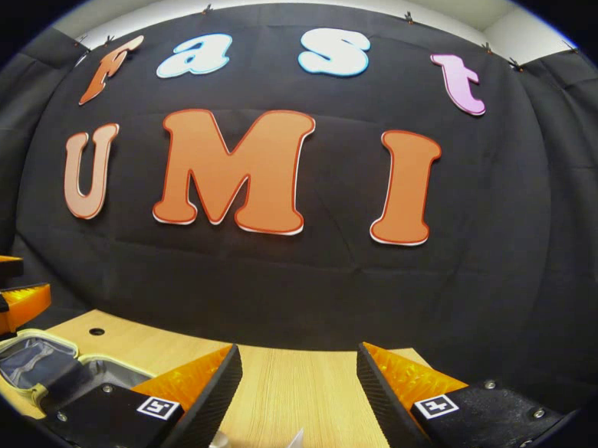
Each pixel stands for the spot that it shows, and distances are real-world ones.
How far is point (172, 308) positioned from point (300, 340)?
0.365m

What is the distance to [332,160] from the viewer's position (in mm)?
522

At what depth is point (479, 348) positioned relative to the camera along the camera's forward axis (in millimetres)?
595

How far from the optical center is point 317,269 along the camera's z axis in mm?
552

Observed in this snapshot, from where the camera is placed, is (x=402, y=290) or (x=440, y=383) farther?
(x=402, y=290)

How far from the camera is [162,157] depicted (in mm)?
511

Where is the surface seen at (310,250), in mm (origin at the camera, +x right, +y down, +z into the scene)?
(25, 65, 543)

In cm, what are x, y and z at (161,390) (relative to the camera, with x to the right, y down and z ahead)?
(-6.1, 8.2, 7.2)

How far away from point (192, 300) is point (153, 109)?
0.583 metres

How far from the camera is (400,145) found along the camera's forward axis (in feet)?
1.721

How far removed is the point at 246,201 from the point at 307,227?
0.147 metres

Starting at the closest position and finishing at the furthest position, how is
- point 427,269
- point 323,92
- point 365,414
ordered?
point 365,414 → point 323,92 → point 427,269

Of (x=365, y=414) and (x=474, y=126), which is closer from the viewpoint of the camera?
(x=365, y=414)

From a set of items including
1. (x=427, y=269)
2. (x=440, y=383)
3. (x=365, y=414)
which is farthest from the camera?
(x=427, y=269)

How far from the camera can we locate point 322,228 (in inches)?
21.13

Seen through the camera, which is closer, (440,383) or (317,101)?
(440,383)

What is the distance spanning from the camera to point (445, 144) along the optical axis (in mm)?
529

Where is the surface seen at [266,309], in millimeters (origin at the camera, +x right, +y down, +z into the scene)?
(-80, 237, 572)

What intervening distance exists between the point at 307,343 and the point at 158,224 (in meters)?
0.522

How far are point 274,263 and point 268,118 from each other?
0.374 metres

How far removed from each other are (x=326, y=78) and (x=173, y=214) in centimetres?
52.0

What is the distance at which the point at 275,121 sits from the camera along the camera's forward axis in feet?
1.664

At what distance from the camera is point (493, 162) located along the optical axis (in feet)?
1.764
